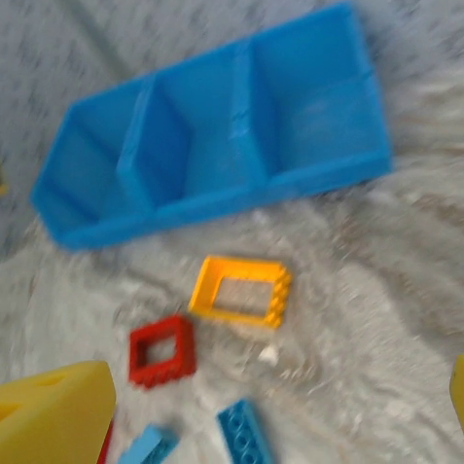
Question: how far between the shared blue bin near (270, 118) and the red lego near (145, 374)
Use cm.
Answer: 35.8cm

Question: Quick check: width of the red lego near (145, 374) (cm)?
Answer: 6.9cm

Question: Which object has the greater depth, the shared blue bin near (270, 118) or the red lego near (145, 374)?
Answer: the shared blue bin

